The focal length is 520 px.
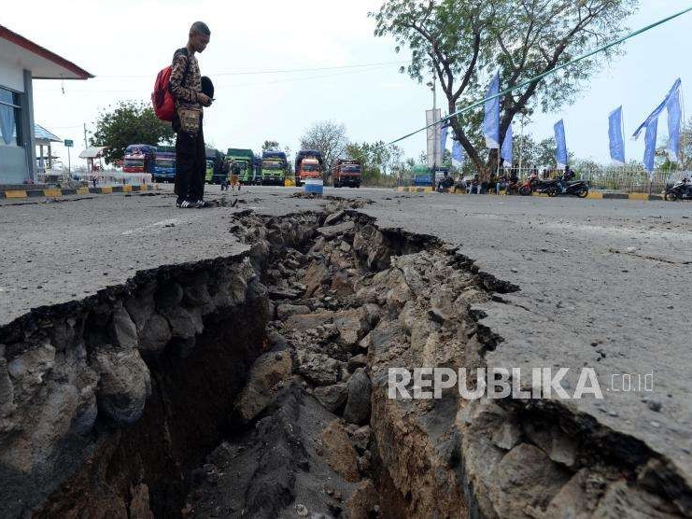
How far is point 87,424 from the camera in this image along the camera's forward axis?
1705mm

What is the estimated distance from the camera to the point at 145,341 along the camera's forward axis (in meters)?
2.28

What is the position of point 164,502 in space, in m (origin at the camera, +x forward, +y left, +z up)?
(2.20, 0.77, -1.03)

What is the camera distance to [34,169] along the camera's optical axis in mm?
14842

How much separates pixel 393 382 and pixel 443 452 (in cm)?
71

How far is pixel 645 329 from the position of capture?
189cm

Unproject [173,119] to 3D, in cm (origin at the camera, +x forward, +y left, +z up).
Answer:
(528, 175, 142)

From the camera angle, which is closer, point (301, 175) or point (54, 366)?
point (54, 366)

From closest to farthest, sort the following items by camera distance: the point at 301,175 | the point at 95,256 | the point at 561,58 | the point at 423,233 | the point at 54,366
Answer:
the point at 54,366 → the point at 95,256 → the point at 423,233 → the point at 561,58 → the point at 301,175

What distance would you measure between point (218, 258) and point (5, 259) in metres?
1.13

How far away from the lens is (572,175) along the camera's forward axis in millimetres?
19994

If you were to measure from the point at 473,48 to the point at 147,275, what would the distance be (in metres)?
22.4

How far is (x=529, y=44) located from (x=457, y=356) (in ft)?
73.9

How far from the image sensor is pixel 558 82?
22.3m

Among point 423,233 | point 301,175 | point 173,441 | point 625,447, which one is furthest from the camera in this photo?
point 301,175

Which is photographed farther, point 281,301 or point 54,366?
point 281,301

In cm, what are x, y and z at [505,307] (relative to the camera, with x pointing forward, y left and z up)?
(212, -64, -19)

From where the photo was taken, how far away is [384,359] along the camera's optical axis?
112 inches

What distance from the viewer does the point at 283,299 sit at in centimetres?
490

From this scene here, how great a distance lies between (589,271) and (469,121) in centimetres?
2470

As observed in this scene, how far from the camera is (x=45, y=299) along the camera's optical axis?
6.04ft

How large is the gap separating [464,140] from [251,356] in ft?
67.9

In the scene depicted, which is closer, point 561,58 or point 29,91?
point 29,91
